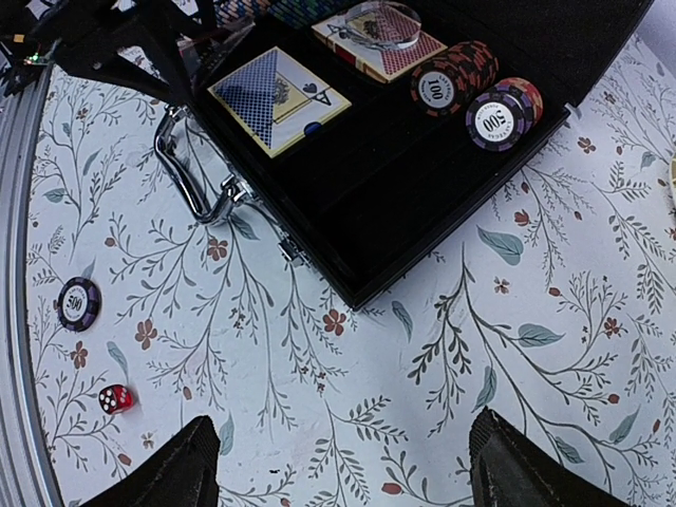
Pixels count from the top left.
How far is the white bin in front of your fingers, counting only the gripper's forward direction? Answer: I can't spot any white bin.
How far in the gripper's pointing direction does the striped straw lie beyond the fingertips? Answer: I don't see the striped straw anywhere in the frame.
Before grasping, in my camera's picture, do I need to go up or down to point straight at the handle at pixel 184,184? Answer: Up.
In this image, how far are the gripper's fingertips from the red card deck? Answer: Approx. 0.235 metres.
